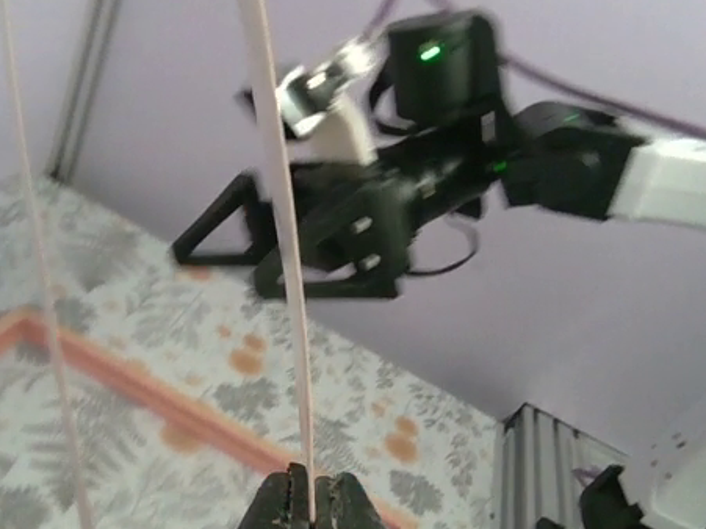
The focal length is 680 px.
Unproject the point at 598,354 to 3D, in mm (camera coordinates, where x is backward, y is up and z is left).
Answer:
(-897, -116, -313)

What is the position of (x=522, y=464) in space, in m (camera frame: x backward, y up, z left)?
(-0.827, -0.238, -0.200)

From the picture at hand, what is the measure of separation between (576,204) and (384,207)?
145 millimetres

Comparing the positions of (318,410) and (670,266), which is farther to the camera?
(670,266)

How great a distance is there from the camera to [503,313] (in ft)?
2.95

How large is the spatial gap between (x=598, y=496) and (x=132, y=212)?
692 millimetres

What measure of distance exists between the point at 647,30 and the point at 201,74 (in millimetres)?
520

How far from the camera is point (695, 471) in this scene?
0.55 m

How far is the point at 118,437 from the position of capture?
23.20 inches

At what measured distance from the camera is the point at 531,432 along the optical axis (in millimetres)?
890

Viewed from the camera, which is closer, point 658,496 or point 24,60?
point 658,496

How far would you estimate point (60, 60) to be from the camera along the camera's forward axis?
0.82m

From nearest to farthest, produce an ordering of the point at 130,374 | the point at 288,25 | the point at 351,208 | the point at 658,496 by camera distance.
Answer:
the point at 351,208, the point at 658,496, the point at 130,374, the point at 288,25

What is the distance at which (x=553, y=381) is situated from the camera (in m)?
0.93

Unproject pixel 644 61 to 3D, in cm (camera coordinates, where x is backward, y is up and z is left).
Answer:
(-75.6, 21.9, -31.2)

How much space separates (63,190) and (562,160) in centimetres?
69.6

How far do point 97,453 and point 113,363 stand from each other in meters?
0.10

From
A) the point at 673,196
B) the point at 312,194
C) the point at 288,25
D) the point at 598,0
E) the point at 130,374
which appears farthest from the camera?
the point at 288,25

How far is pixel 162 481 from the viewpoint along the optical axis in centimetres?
57.3

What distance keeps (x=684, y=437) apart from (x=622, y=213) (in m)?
0.23

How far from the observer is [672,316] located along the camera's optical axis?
2.824ft

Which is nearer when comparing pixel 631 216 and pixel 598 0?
pixel 631 216

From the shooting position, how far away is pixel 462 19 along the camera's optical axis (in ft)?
1.32
